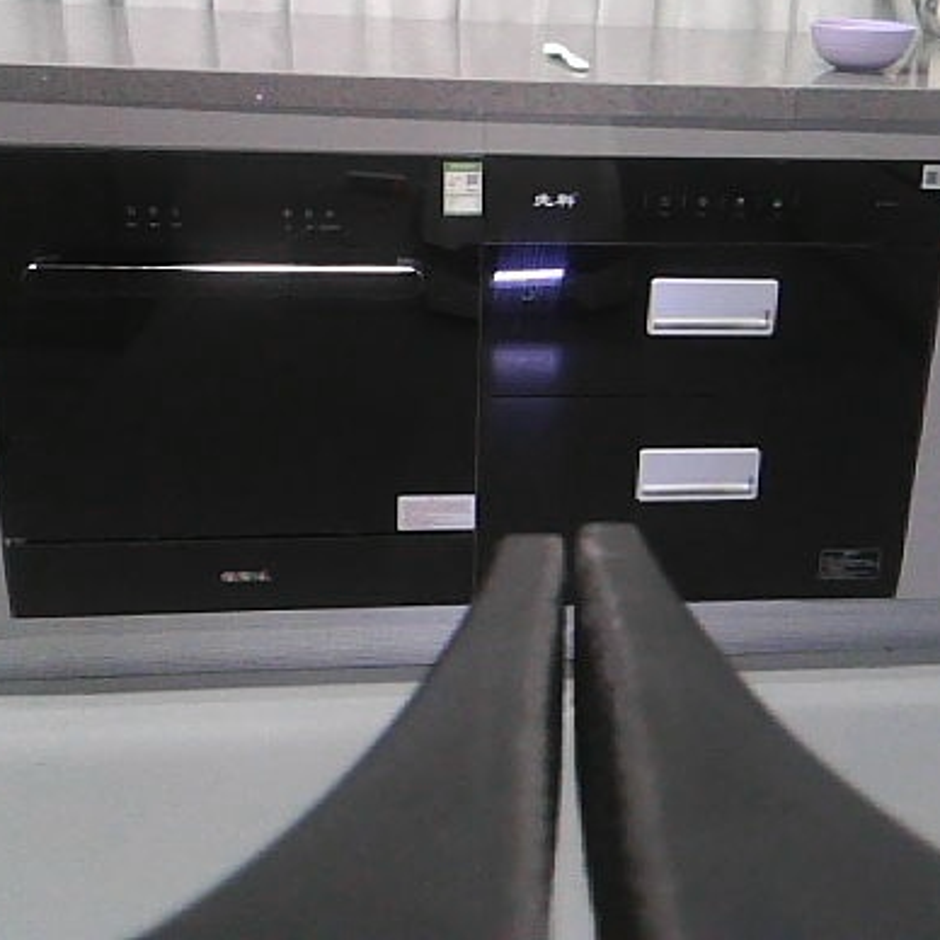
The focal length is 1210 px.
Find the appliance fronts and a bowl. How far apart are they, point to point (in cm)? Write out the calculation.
Appliance fronts: pixel (226, 383), depth ~ 147.3 cm
Bowl: pixel (861, 42), depth ~ 150.2 cm
Difference in the image plane ~ 88.6 cm
Depth difference = 150.2 - 147.3 = 2.9 cm
Total distance = sqrt(difference in the image plane**2 + depth difference**2) = sqrt(88.6**2 + 2.9**2) = 88.6 cm
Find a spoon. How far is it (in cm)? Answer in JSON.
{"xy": [568, 56], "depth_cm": 151.5}
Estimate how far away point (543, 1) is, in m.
1.980
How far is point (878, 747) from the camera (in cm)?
154.0
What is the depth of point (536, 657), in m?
0.091
